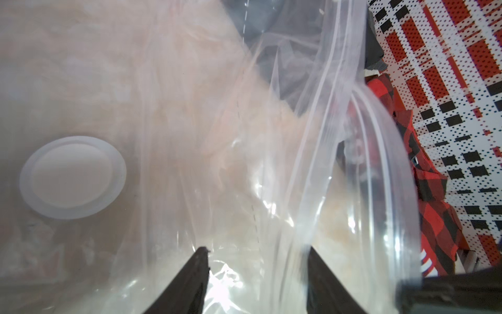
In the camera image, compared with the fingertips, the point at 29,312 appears lower.
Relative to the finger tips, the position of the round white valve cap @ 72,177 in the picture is higher.
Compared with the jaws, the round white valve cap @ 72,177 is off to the left.
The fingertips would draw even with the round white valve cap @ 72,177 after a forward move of 1.9 inches.
